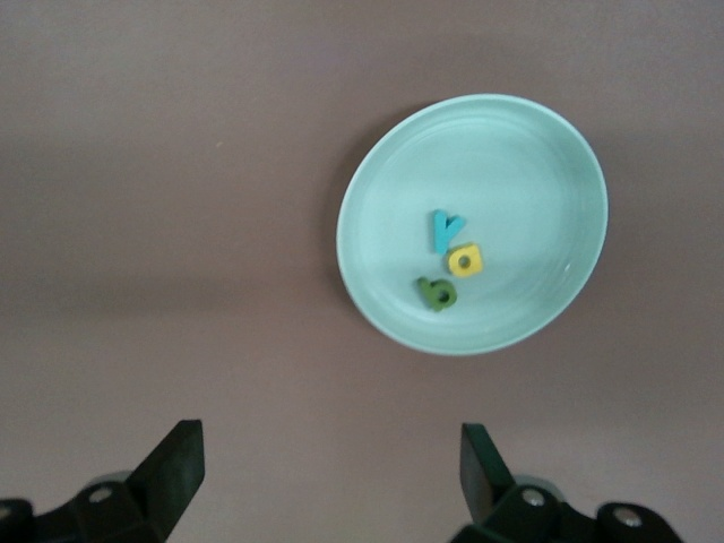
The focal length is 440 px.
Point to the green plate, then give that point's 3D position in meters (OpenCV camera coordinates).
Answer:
[515, 158], at (0.108, -0.082, 0.314)

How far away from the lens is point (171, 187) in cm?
31.8

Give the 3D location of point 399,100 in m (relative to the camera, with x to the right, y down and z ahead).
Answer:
(0.024, -0.119, 0.301)

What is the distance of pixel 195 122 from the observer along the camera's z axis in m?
0.300

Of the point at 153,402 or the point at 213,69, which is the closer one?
the point at 213,69

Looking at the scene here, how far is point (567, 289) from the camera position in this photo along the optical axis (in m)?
0.344

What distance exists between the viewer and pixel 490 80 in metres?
0.298

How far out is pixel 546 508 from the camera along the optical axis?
0.100m

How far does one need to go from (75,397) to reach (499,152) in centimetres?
41.5

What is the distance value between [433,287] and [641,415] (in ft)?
0.866

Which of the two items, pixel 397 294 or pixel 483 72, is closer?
pixel 483 72

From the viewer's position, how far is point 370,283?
1.122 ft

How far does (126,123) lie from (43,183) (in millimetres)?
79

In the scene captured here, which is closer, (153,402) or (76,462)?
(153,402)

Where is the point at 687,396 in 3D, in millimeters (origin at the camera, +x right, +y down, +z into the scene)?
(311, 119, 419)

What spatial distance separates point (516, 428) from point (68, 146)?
44.6cm

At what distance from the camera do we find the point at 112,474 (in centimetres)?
42.9

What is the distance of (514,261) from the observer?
350 millimetres
